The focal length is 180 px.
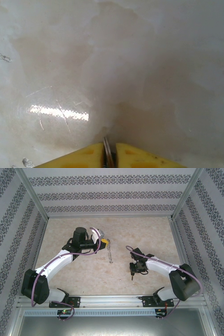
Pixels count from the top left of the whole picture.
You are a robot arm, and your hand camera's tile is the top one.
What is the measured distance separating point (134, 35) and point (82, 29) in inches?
1.00

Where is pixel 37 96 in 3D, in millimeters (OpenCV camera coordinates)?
(-43, 8, 99)

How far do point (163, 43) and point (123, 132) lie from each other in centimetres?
5.1

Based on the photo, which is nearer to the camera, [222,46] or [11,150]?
[222,46]

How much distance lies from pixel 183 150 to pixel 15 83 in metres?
0.100

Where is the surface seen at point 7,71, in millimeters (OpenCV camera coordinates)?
(-59, -7, 98)

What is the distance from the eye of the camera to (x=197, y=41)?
0.078 meters

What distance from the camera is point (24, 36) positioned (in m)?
0.091

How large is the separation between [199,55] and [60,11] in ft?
0.224

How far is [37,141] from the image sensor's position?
0.107m

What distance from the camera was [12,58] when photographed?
3.74 inches

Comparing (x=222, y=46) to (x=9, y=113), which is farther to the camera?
(x=9, y=113)

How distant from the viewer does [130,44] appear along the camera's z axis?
8.3cm

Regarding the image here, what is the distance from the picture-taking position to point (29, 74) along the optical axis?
0.096 metres

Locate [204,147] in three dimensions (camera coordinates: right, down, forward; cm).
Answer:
(4.8, 3.3, 9.1)

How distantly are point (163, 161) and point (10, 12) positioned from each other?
3.99 inches

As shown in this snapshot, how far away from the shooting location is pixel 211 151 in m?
0.091

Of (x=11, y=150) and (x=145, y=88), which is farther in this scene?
(x=11, y=150)

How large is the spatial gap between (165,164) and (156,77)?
0.127 feet

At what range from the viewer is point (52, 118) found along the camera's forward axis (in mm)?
101

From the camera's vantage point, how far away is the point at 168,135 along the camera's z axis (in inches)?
3.63
